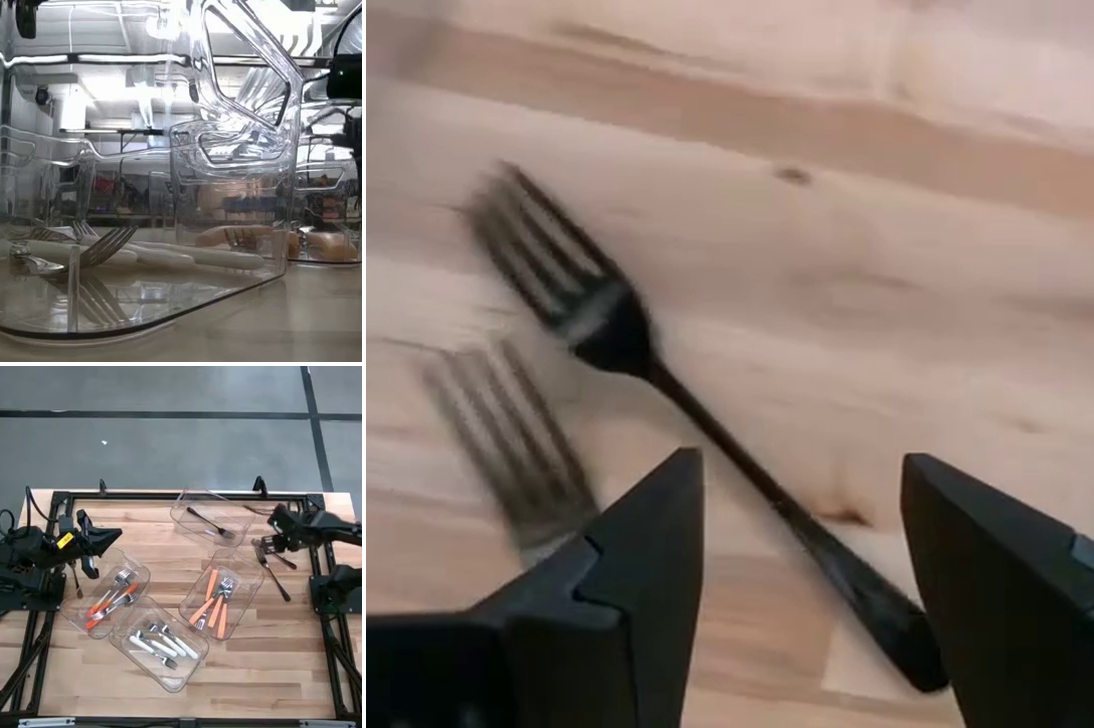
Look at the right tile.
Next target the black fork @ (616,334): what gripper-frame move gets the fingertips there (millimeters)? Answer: You'd move 47 mm left, 4 mm up and 62 mm forward.
